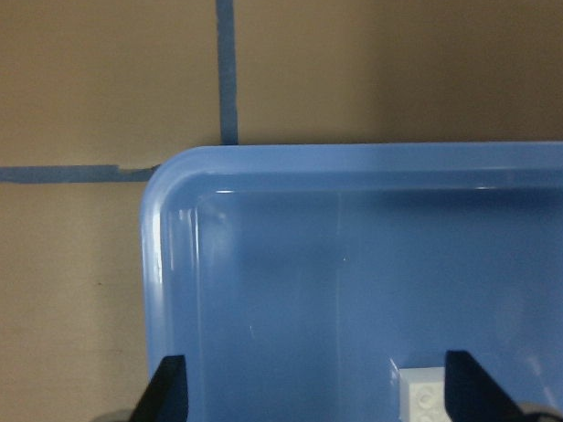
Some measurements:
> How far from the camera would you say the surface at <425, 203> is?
approximately 0.252m
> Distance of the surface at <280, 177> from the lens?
approximately 0.228m
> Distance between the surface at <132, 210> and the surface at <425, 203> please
approximately 0.172m
